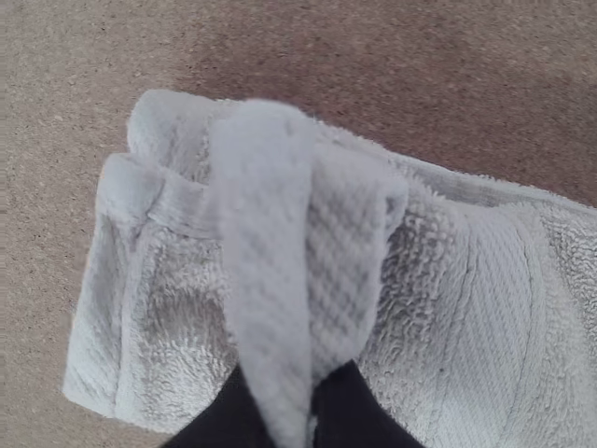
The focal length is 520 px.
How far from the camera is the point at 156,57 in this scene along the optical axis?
14.0cm

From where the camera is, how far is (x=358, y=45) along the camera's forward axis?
0.463 feet

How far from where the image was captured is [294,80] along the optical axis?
0.464ft

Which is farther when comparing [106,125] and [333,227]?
[106,125]

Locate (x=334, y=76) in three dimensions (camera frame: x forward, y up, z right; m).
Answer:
(0.142, 0.046, 0.008)

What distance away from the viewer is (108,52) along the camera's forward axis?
14.0 centimetres

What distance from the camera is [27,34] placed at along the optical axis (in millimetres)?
139

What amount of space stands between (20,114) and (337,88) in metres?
0.103

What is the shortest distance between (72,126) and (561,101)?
0.157m

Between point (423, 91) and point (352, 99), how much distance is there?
21mm

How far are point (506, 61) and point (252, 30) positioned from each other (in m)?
0.080

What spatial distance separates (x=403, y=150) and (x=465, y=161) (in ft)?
0.064

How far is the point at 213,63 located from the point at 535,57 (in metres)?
0.103

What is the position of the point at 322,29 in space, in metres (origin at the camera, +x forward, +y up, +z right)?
(0.140, 0.061, 0.005)

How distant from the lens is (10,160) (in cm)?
14.2

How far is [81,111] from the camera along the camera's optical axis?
0.141 m

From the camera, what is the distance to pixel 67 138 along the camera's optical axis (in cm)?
14.2

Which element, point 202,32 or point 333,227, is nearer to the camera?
point 333,227

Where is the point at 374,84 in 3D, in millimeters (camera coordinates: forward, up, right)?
(142, 44, 20)

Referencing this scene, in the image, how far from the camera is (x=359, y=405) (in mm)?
64
